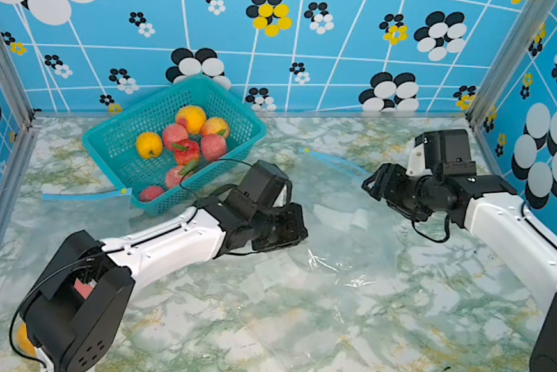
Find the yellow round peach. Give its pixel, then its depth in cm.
(149, 144), 110.2 cm
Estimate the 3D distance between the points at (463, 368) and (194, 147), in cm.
68.2
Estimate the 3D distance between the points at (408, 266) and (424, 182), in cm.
28.3
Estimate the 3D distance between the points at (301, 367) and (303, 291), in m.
0.139
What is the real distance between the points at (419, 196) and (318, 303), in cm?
29.4
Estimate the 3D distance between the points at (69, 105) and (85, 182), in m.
0.269
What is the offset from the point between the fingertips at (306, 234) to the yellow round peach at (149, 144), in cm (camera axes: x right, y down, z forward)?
-32.6, -17.3, 22.6
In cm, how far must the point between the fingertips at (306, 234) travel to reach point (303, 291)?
12.7
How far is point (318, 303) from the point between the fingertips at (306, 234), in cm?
14.5
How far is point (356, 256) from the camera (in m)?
0.974
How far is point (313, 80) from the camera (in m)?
1.197
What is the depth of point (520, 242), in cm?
53.4
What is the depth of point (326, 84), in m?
1.209
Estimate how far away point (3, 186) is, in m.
1.153
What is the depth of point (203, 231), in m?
0.608
